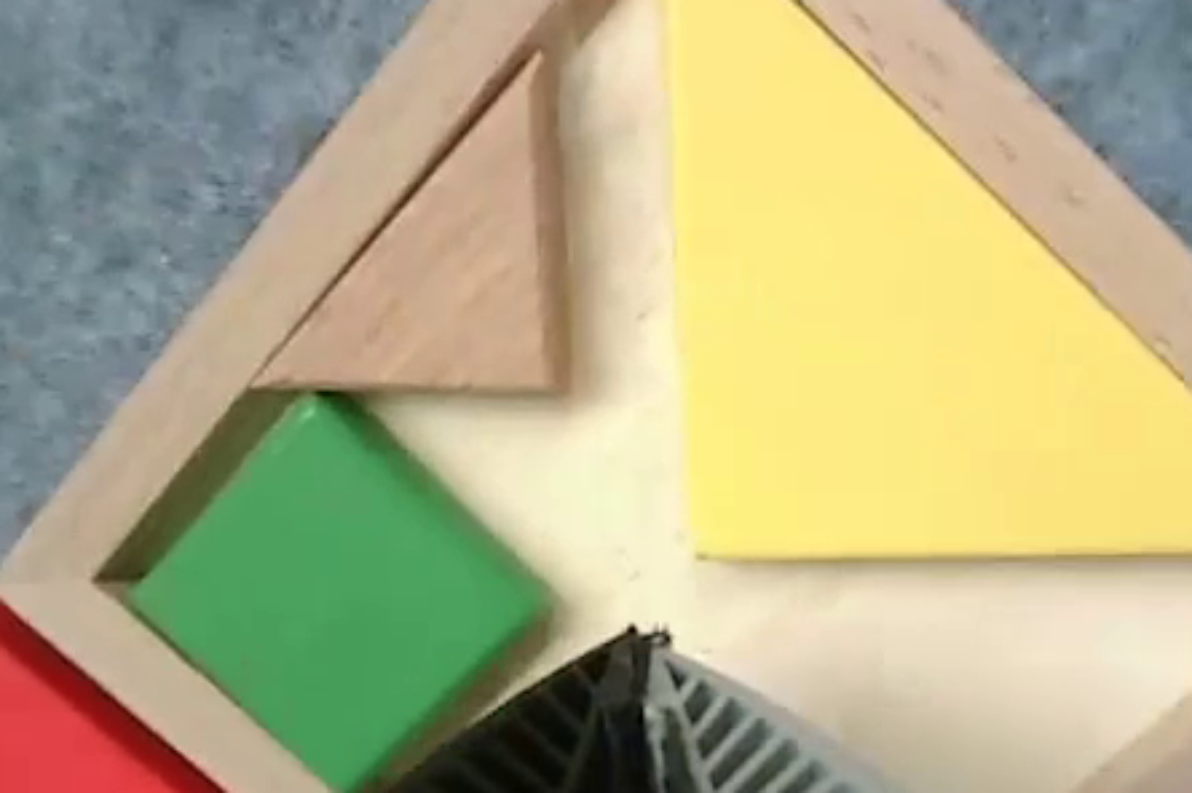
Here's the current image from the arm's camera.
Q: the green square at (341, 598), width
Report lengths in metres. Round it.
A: about 0.04 m
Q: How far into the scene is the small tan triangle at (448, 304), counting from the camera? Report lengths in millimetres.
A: about 130 mm
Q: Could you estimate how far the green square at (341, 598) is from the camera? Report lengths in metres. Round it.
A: about 0.14 m
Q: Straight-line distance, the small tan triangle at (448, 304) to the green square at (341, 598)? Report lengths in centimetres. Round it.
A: about 4 cm
